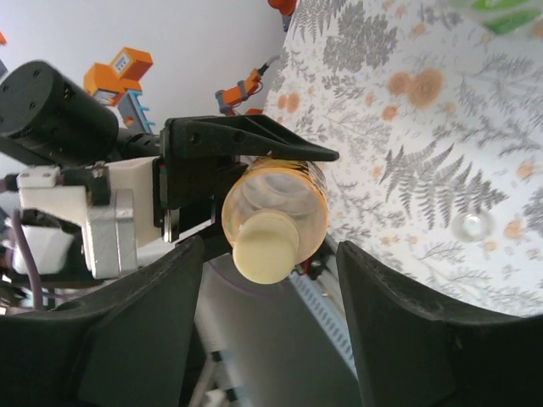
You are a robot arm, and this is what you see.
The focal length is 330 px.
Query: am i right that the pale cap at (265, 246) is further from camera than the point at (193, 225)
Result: no
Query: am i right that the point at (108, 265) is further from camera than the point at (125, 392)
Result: yes
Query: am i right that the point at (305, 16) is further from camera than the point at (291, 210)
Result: yes
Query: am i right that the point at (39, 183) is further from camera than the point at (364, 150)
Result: no
